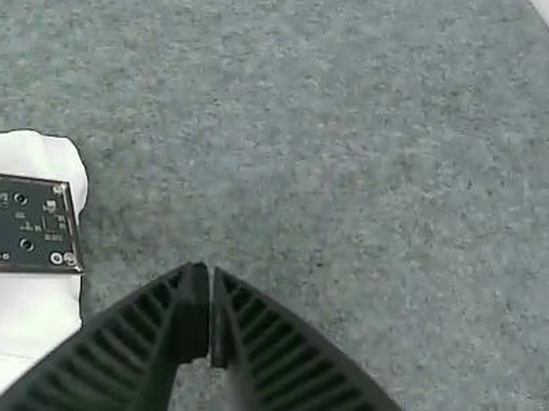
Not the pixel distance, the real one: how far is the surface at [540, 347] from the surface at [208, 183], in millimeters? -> about 224 millimeters
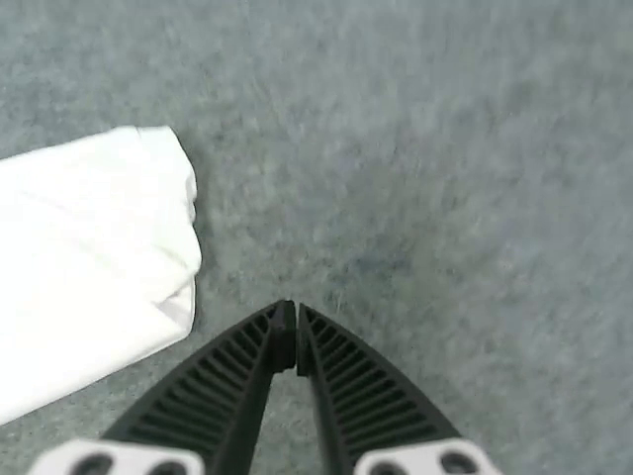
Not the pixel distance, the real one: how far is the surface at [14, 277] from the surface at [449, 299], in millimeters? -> about 217 millimeters
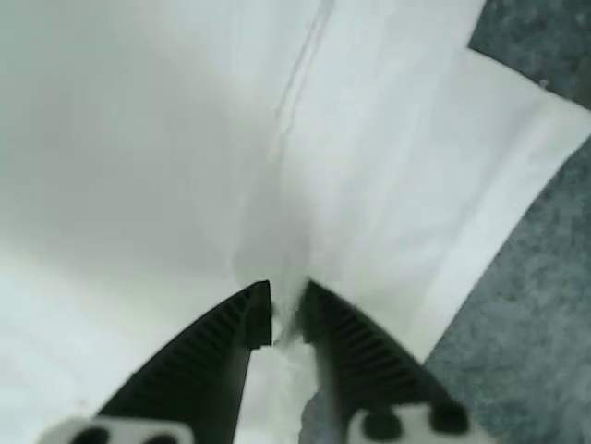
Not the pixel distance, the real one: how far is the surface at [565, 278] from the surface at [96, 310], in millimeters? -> about 171 millimeters
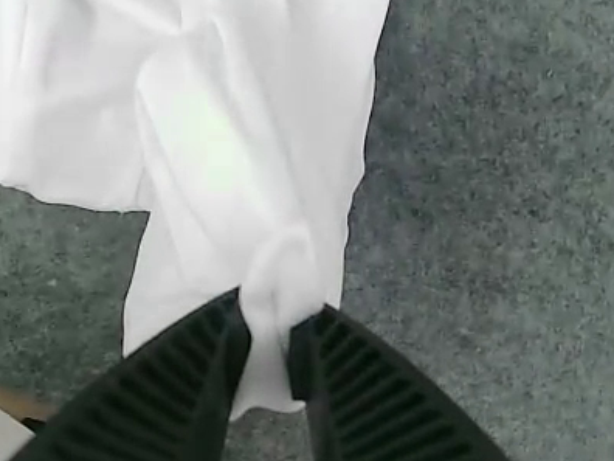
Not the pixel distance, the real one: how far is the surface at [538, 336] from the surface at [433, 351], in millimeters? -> about 49 millimeters
